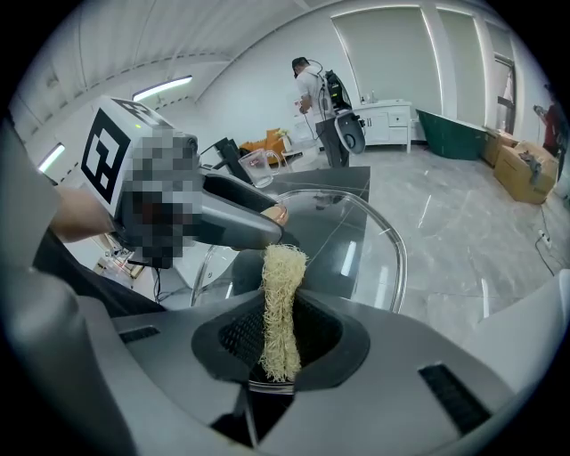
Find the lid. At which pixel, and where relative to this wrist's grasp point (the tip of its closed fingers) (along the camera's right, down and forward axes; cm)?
[356,241], offset (9.6, -3.3, 4.9)

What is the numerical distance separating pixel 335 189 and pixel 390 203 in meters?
1.209

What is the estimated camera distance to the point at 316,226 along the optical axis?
19.9cm

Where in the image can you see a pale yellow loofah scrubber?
(283, 286)

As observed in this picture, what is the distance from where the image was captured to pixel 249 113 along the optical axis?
265.5 centimetres

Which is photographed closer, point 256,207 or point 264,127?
point 256,207

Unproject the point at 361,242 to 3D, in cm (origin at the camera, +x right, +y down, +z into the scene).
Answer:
(9.3, 2.1, 15.2)

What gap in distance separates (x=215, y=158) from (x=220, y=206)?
476.7cm

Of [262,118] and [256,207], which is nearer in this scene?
[256,207]

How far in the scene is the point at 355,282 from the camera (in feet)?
0.410

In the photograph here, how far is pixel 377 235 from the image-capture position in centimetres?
14.9

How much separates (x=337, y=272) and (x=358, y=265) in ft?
0.080

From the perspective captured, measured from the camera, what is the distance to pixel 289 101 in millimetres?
2133

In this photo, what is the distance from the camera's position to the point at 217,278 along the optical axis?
0.201m

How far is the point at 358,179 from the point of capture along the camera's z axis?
249 mm

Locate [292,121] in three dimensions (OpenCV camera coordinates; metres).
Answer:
(0.160, -2.226, 2.458)

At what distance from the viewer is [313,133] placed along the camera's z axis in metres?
2.189

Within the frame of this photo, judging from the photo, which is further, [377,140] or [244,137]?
[244,137]

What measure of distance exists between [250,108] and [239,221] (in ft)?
12.373
